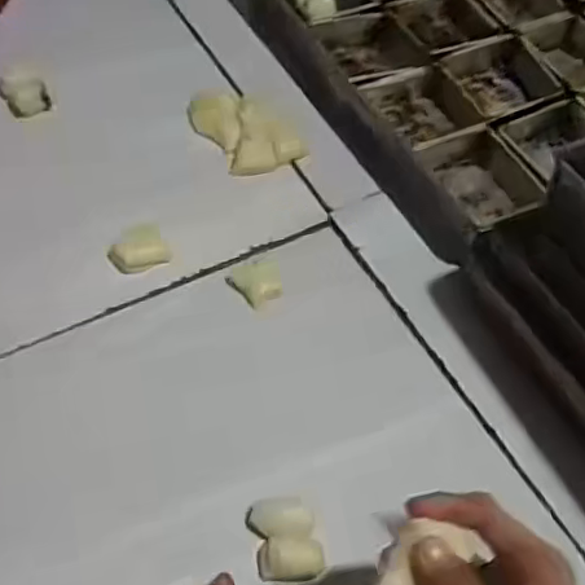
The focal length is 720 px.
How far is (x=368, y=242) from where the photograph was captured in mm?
695

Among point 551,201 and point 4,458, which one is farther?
point 4,458

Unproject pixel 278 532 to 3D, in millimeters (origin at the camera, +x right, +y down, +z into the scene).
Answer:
(-9, 171, 514)

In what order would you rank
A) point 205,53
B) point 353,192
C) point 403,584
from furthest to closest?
point 205,53, point 353,192, point 403,584

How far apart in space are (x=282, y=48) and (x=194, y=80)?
4.03 inches

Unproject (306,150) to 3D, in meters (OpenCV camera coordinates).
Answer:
(0.015, -0.145, 0.747)

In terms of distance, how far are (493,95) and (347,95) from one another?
0.615 ft

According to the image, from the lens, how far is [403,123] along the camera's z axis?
0.784 m

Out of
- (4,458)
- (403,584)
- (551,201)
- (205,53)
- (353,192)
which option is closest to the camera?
(403,584)

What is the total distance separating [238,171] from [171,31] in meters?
0.207

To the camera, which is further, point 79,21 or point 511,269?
point 79,21

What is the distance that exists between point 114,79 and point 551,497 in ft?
2.010

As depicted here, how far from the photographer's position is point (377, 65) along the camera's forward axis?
2.807 ft

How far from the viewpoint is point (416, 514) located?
0.360 meters

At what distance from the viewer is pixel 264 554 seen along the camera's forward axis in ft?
1.681

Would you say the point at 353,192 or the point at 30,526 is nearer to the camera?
the point at 30,526

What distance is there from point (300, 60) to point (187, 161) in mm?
165

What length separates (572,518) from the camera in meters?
0.549

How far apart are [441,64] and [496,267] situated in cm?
28.6

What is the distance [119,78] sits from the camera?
808 millimetres

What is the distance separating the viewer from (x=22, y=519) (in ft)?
1.883

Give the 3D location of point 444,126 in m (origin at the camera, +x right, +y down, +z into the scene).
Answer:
(0.167, -0.182, 0.785)

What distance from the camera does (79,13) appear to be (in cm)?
82.4
